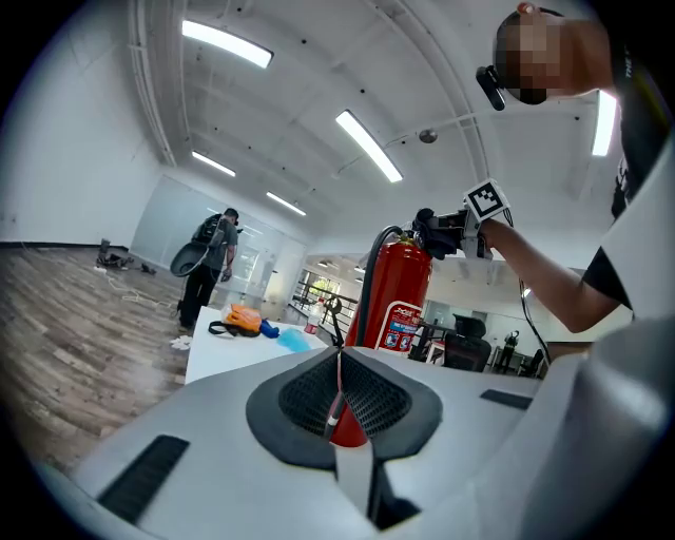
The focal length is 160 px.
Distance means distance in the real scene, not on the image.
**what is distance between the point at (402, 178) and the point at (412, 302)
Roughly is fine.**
2.4 metres.

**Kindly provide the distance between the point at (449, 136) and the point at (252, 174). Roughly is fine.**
5.1 metres.

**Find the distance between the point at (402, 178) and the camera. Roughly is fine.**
2.0 metres.

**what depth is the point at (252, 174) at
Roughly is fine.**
4.2 metres.

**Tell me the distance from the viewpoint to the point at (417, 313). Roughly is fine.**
0.3 metres.

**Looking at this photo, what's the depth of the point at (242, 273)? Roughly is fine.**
4.5 metres.

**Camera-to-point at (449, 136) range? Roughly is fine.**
1.7 metres.

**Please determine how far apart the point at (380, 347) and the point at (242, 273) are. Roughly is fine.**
5.2 metres.

